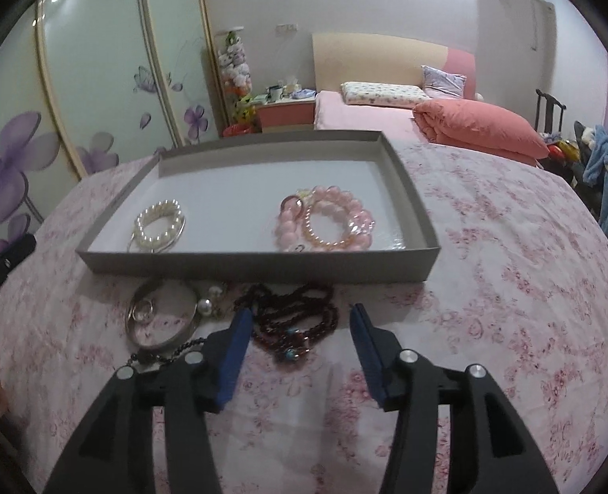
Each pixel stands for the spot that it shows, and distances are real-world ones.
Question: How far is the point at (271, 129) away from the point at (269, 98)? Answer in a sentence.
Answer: It's about 0.26 meters.

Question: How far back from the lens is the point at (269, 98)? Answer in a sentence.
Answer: That's 1.71 meters.

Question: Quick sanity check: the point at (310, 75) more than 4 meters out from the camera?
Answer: No

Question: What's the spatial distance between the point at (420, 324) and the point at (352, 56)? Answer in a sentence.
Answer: The distance is about 2.15 meters.

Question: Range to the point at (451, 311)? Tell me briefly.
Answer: 0.14 meters, roughly.

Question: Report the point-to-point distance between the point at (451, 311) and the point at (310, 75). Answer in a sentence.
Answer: My estimate is 2.21 meters.

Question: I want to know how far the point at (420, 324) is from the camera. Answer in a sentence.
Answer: I'd estimate 0.14 meters.

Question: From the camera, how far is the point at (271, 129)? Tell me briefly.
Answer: Approximately 1.82 meters.

